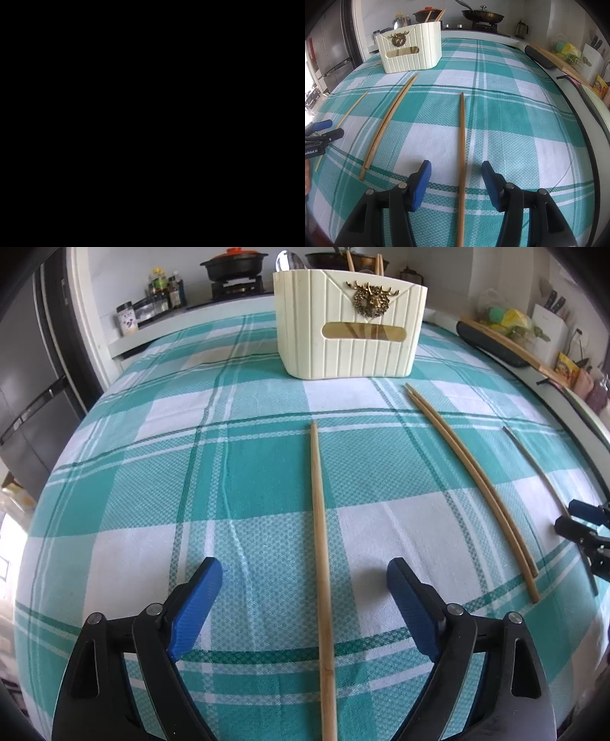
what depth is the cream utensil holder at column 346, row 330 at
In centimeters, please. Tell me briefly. The cream utensil holder at column 346, row 330 sits about 18.9 cm away.
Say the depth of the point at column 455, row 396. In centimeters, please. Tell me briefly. 22.9 cm, roughly.
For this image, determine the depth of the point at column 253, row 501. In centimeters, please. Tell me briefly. 14.2 cm.
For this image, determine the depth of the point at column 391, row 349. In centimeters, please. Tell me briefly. Looks like 21.2 cm.
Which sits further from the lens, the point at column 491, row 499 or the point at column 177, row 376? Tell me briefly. That's the point at column 177, row 376.
